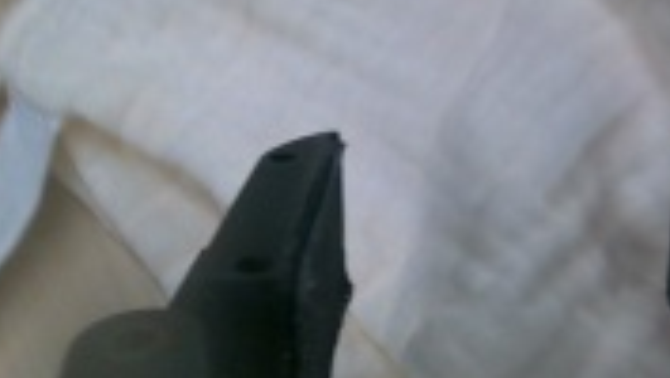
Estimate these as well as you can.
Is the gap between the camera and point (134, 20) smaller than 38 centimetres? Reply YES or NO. YES
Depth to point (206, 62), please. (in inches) 6.4
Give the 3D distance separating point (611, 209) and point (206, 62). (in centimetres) 8.6
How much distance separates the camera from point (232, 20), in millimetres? 164
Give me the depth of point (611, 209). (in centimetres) 11.5
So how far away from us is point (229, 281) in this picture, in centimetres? 7.0
